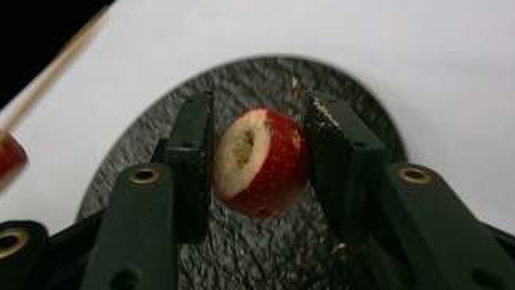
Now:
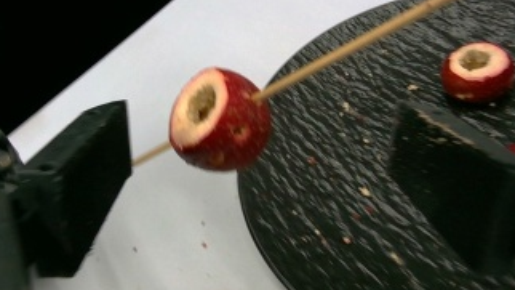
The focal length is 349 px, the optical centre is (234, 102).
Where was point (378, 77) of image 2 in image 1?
hidden
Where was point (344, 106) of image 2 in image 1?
hidden
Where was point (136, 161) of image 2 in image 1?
out of view
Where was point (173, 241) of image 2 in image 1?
out of view
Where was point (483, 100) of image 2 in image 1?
hidden
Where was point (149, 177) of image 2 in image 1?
hidden
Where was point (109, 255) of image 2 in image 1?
out of view
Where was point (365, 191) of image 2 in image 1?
hidden
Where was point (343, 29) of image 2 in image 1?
[171, 97]
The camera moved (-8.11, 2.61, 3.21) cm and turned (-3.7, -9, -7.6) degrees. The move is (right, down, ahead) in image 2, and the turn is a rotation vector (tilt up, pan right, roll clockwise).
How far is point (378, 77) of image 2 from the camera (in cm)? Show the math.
In image 1: hidden, so can't triangulate
Depth ≈ 21.6 cm
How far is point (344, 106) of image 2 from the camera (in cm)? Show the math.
In image 1: hidden, so can't triangulate
Depth ≈ 21.5 cm
